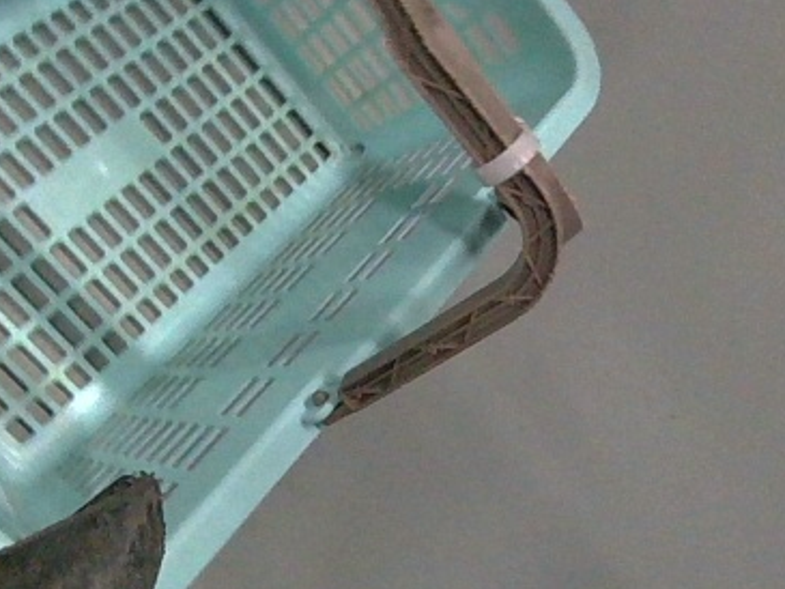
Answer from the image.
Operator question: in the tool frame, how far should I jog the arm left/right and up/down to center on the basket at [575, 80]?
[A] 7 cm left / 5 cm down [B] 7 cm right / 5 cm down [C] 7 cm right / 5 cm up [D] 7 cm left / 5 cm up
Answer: B
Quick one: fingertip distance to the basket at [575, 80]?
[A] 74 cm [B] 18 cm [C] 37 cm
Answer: C
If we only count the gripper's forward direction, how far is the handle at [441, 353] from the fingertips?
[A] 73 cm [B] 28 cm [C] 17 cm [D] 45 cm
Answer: C
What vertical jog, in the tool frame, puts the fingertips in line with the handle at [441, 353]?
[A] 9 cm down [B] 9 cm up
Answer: A
